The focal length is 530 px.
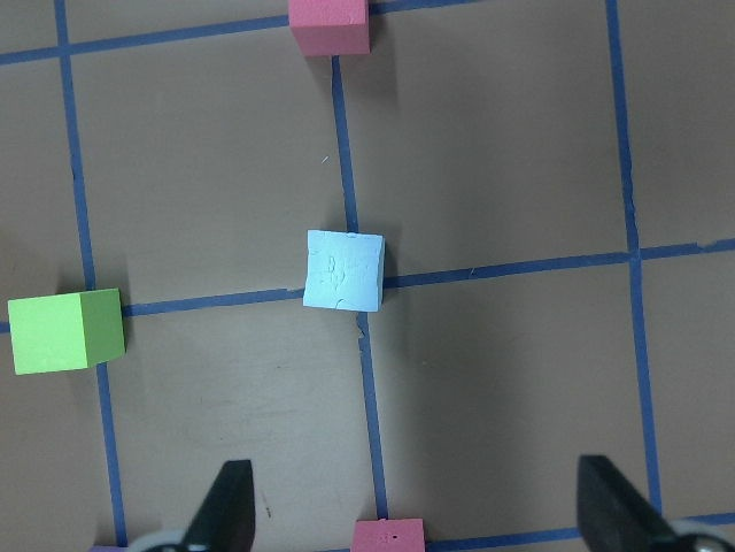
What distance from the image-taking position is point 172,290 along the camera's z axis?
0.476m

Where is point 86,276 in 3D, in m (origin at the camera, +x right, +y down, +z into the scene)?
(-0.255, -0.001, 0.479)

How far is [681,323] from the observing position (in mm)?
459

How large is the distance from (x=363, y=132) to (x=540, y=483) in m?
0.344

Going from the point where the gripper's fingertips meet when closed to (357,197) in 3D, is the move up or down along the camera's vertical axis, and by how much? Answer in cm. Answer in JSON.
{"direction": "up", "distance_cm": 12.8}

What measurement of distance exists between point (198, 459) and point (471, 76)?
41.6cm

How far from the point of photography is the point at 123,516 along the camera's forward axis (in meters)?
0.484

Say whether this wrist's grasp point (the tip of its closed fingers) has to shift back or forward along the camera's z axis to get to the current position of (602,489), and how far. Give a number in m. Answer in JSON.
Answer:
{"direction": "back", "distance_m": 0.032}

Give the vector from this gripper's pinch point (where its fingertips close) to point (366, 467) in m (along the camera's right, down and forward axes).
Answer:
(-0.016, 0.111, 0.313)

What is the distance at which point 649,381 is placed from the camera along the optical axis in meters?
0.462

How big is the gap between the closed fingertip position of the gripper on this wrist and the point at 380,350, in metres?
0.310

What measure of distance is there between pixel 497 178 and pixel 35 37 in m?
0.431

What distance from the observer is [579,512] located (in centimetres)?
14.4

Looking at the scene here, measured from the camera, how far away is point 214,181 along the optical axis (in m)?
0.472

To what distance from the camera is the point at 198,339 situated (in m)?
0.477

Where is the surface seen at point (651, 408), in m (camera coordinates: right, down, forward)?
(0.244, 0.114, 0.462)

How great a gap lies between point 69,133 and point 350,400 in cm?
34.6

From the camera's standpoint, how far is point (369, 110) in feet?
1.526

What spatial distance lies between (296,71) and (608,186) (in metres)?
0.288

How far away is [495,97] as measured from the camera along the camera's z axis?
46.0 cm

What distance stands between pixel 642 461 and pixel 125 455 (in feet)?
1.508

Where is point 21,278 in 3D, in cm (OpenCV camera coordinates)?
(-31.6, 0.1, 48.1)
